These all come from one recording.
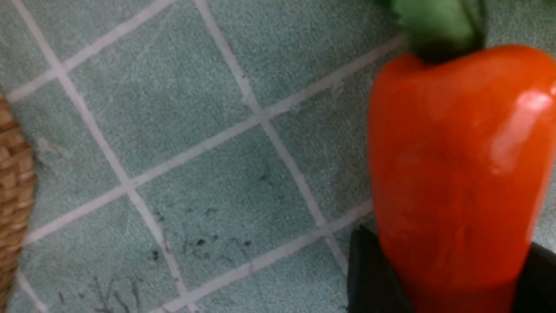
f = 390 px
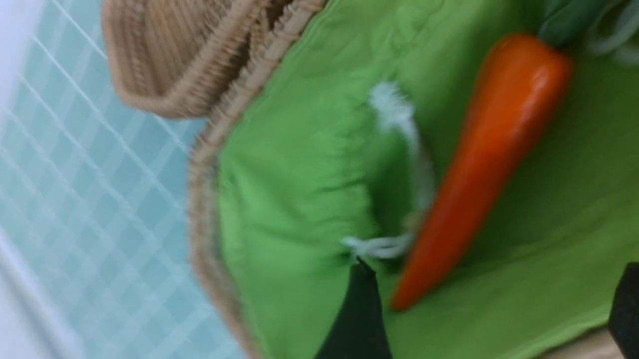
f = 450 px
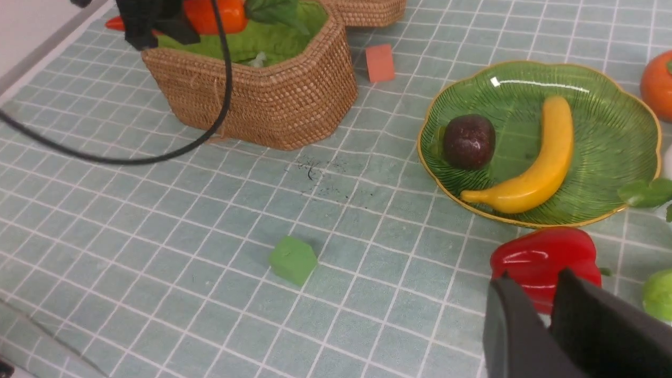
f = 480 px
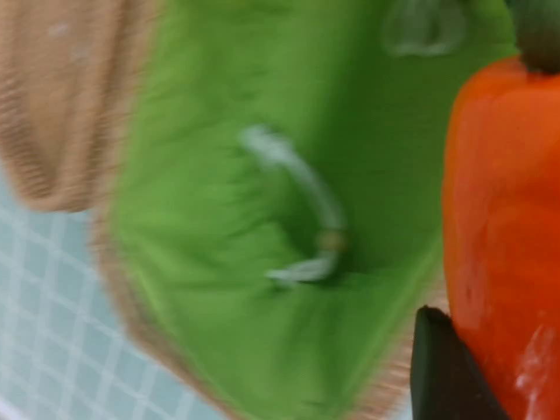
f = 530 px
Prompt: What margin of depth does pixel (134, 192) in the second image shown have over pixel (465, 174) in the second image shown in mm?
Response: 248mm

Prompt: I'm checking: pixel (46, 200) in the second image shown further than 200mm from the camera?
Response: yes

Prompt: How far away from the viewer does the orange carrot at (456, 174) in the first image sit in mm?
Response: 81mm

